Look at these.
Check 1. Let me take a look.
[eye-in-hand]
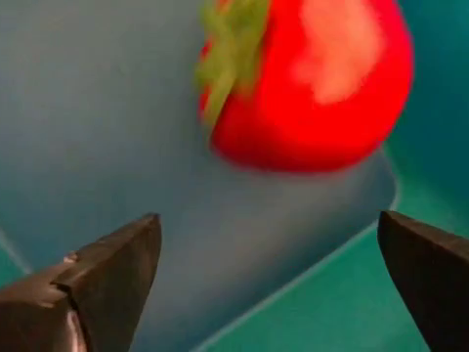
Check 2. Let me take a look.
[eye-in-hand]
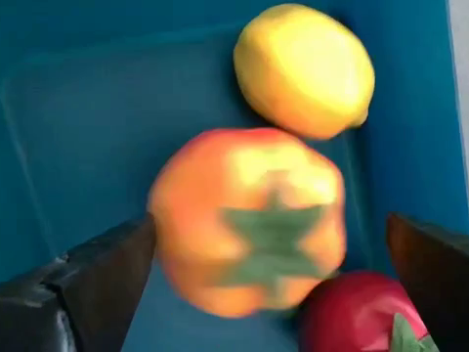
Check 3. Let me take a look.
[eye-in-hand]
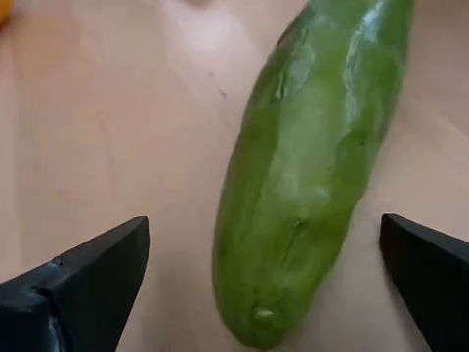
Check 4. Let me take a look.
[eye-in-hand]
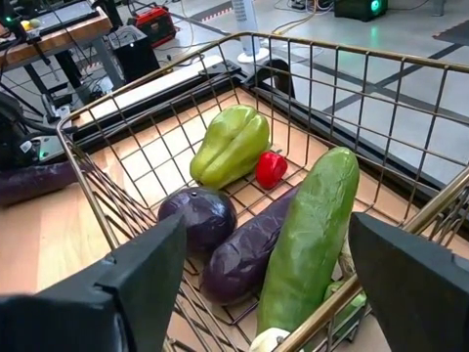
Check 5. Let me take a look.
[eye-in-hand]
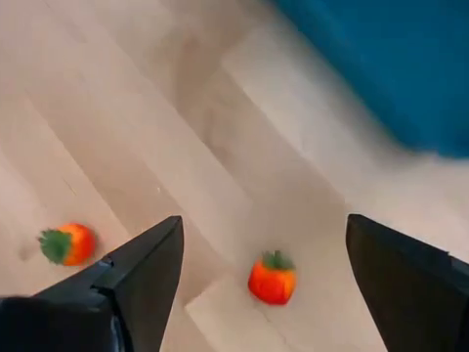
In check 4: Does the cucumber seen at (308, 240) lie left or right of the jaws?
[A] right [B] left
A

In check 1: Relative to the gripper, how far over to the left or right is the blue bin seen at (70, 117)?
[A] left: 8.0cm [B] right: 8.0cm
A

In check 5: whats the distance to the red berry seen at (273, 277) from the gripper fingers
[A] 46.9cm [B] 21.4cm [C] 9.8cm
C

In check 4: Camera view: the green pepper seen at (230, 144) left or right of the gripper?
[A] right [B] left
B

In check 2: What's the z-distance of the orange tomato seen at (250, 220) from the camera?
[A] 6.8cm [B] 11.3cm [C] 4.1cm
B

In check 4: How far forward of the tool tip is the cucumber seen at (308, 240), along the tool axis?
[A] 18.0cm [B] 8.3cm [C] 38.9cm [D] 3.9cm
B

